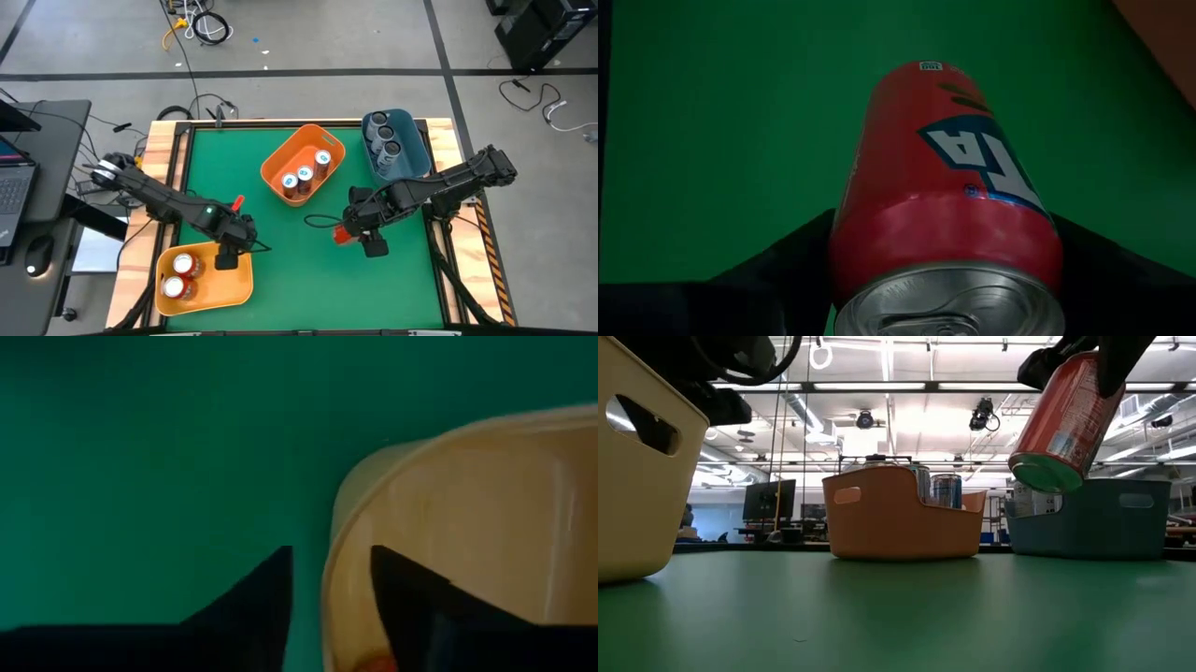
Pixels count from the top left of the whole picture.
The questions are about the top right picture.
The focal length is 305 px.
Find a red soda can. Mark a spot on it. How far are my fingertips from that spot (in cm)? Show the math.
Where the fingertips would meet: pixel (928, 220), depth ≈ 10.9 cm
Red soda can: pixel (948, 177), depth ≈ 7.3 cm
Ahead = object depth − fingertip depth = 7.3 − 10.9 = -3.6 cm
Right of the fingertips ≈ 0.1 cm
Down from the fingertips ≈ -1.6 cm
Straight-line distance = √(ahead² + right² + down²) = √((-3.6)² + 0.1² + (-1.6)²) = 3.9 cm
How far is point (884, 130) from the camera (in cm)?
10.0
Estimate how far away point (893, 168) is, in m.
0.080
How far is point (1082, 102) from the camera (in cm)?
24.8
